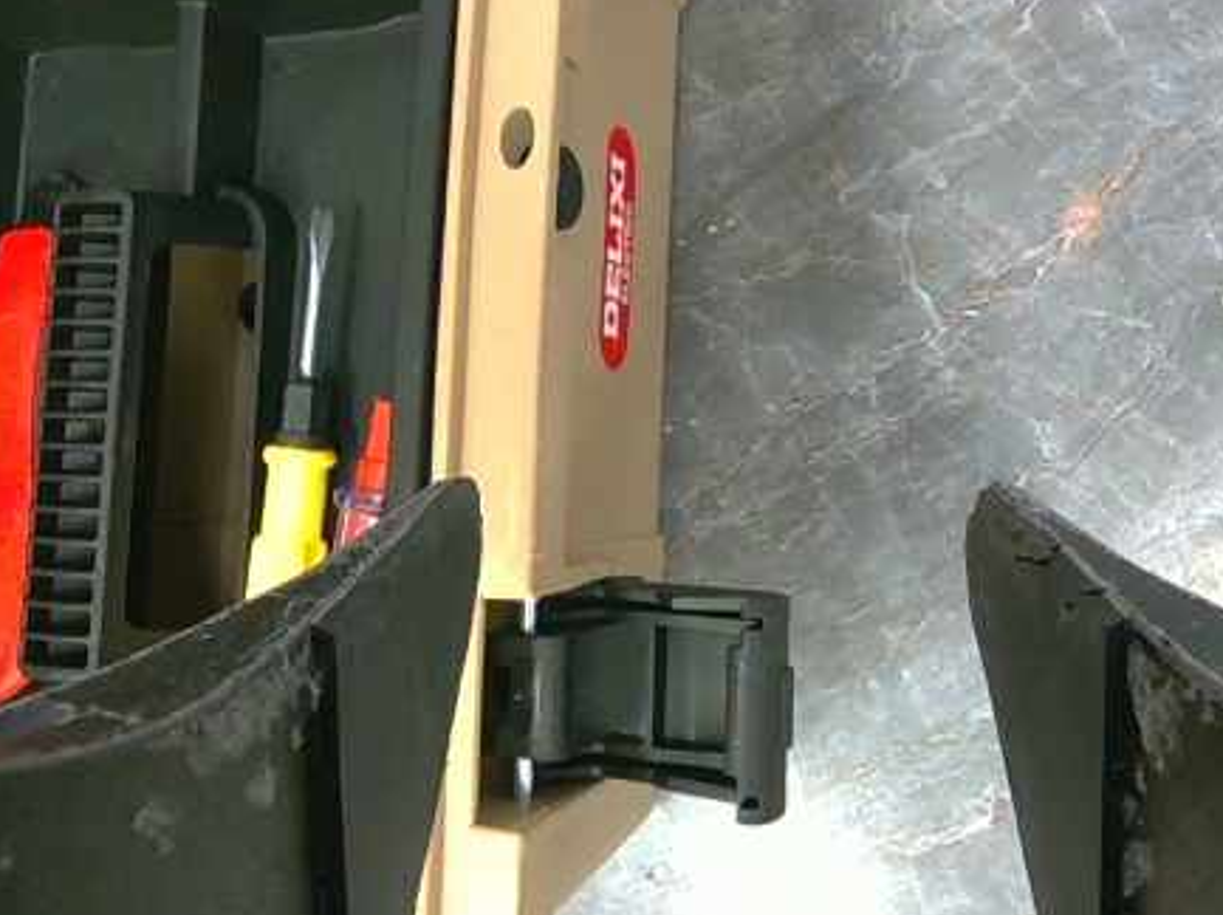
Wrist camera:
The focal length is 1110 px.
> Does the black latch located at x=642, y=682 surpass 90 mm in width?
No
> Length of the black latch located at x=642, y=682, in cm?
Approx. 6.9 cm
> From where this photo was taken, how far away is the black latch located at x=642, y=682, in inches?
Approx. 11.1 in
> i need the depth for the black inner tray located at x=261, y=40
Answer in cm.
Approx. 33.2 cm
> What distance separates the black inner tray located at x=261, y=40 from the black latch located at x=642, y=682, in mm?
Approx. 221 mm
